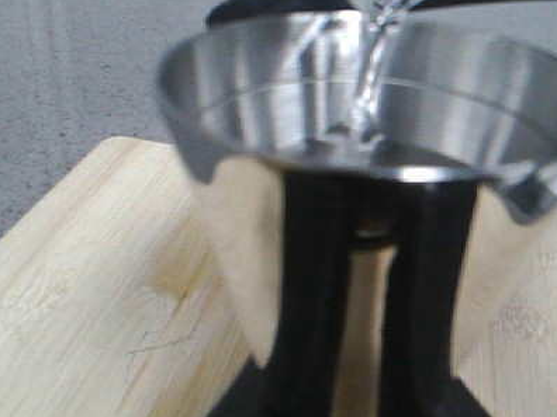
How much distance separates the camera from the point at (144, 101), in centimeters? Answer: 41.0 centimeters
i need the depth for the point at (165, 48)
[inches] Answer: 19.1 inches
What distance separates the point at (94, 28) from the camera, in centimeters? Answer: 50.8 centimeters
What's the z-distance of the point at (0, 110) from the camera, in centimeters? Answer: 39.0 centimeters
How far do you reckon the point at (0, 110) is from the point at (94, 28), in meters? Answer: 0.141 meters
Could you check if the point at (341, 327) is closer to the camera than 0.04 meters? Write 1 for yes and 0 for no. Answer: 0
